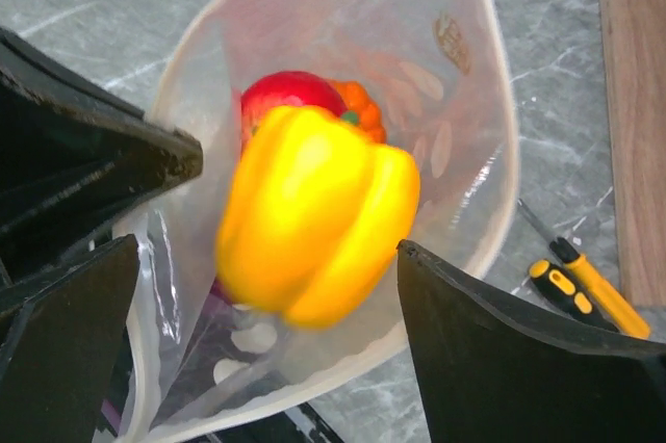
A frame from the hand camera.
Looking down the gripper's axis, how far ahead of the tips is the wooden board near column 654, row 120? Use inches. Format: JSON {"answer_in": 8.3}
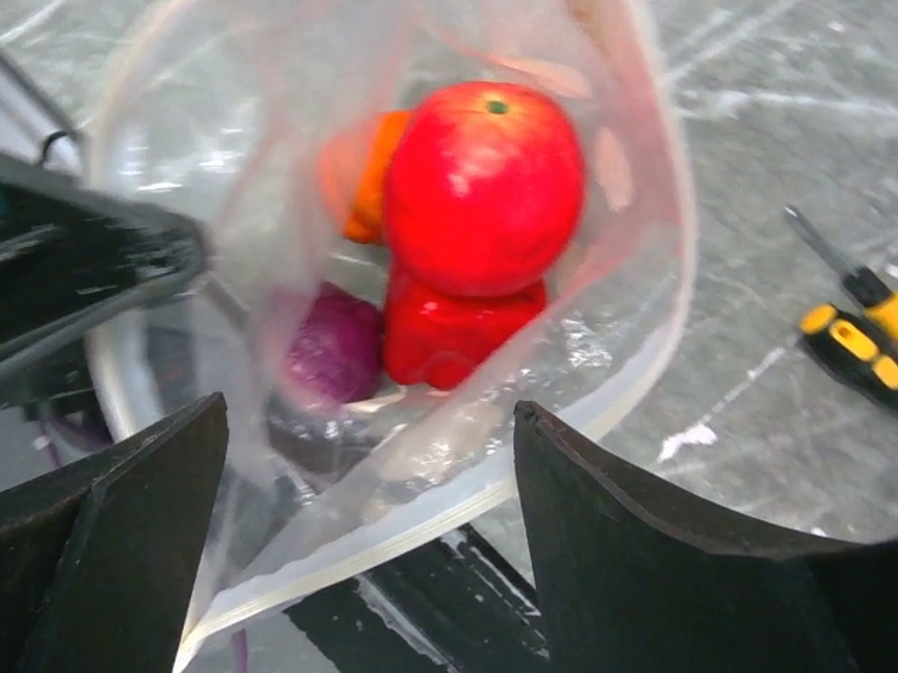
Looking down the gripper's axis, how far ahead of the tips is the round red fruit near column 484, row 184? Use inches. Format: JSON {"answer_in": 3.9}
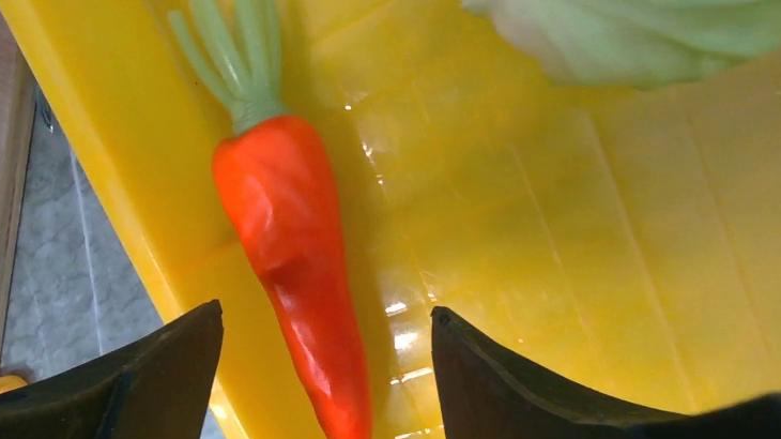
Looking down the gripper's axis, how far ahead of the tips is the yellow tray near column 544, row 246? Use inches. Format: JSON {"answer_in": 1.3}
